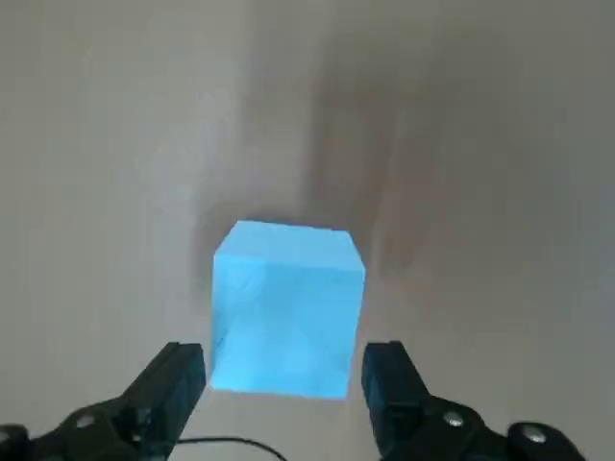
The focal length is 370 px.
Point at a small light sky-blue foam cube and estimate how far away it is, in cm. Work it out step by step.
Location: (286, 287)
Edge pixels: (211, 304), (359, 314)
Span in pixels = √((359 − 211)² + (314 − 304)²) = 148 px
True span ≈ 6.0 cm
Distance from the camera = focal length × true span / span in pixels = 370 × 6.0 / 148 = 15.0 cm
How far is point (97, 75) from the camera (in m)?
0.176
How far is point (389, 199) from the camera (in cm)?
19.8
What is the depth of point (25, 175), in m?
0.187
